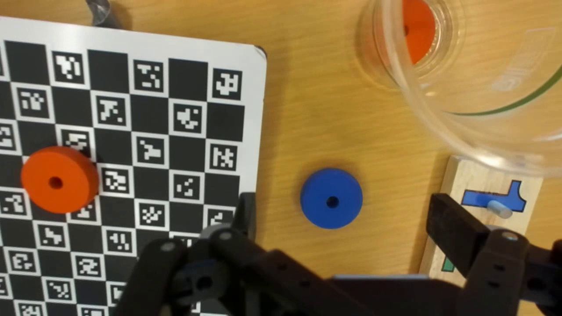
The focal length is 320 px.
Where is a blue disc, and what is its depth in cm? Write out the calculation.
Location: (332, 198)
Edges: (300, 198), (362, 198)
Size in the image = 362 - 300 = 62 px
Actual size: about 3.7 cm
Distance from the camera = focal length * actual size / size in the image = 320 * 3.7 / 62 = 19.1 cm
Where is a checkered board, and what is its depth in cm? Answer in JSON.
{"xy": [185, 154], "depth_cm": 17.9}
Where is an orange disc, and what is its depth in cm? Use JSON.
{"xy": [419, 29], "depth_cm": 16.8}
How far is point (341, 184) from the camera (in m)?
0.19
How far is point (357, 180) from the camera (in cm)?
20.2
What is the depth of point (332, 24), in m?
0.18
